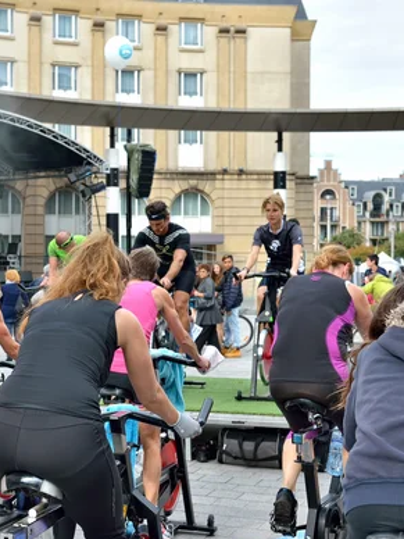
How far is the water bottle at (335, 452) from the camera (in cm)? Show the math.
Edges: (334, 427), (333, 476)
Actual size ≈ 28.3 cm
Apparent size = √((334 - 333)² + (476 - 427)²) = 49 px
Focal length ≈ 970 px
Distance from the camera = focal length · actual size / apparent size = 970 · 28.3 / 49 = 560.2 cm
